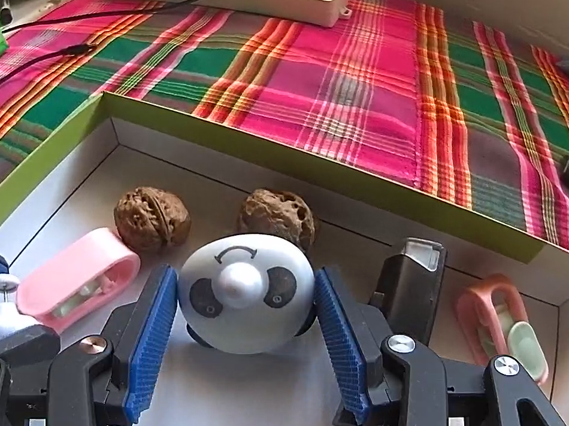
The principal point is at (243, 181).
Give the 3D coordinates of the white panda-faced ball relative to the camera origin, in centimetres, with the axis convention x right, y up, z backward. [0.1, -3.2, -10.8]
